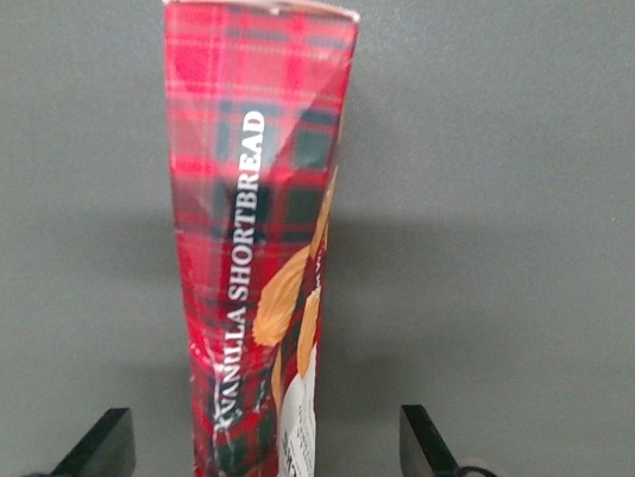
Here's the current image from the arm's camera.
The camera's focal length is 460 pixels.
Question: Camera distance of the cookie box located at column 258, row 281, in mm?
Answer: Roughly 107 millimetres

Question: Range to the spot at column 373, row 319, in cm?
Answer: Roughly 22.6 centimetres

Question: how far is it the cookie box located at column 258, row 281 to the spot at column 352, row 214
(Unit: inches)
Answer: Roughly 4.4 inches

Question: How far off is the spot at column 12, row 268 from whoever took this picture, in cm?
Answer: Roughly 21.4 centimetres

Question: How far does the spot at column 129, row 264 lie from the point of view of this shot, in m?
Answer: Roughly 0.216 metres

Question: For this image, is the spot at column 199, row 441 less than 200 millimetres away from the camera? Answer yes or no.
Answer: Yes

